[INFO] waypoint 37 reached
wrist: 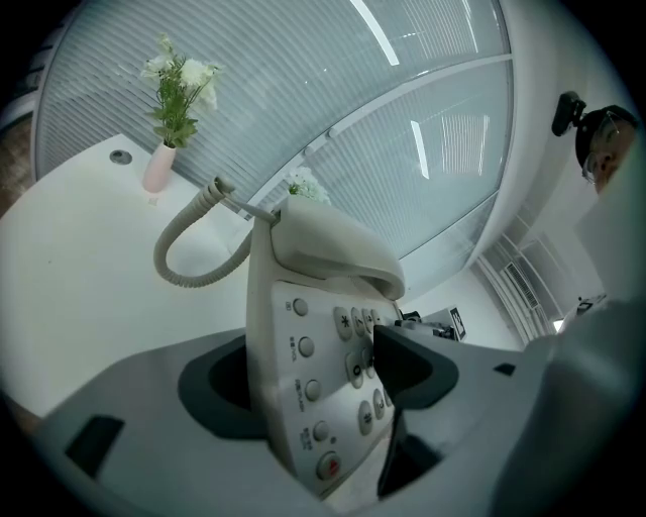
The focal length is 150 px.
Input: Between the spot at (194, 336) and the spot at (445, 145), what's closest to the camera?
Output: The spot at (194, 336)
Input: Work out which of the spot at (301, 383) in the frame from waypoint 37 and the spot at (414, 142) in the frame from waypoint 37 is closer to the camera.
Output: The spot at (301, 383) in the frame from waypoint 37
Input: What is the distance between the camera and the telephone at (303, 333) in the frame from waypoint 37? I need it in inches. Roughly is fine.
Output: 3 inches
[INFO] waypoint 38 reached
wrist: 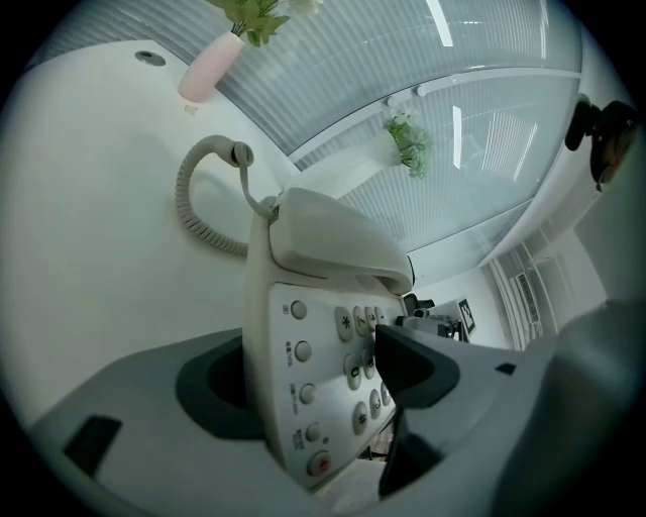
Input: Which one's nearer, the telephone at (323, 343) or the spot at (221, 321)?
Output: The telephone at (323, 343)
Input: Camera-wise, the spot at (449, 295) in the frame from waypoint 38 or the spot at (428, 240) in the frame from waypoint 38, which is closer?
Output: The spot at (428, 240) in the frame from waypoint 38
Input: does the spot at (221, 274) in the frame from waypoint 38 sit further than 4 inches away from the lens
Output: Yes
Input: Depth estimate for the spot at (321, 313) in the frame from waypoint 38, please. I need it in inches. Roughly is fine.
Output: 3 inches
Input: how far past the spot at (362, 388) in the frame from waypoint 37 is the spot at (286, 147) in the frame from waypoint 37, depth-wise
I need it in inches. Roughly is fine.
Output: 13 inches
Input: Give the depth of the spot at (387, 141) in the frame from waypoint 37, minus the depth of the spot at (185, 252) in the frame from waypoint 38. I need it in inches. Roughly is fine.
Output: 14 inches
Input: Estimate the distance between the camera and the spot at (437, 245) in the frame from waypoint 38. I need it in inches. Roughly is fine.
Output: 44 inches
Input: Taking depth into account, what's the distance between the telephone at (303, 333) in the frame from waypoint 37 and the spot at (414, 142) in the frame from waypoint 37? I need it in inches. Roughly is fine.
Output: 30 inches
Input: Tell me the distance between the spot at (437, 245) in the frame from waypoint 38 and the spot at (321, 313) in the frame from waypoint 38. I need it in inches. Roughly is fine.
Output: 56 inches
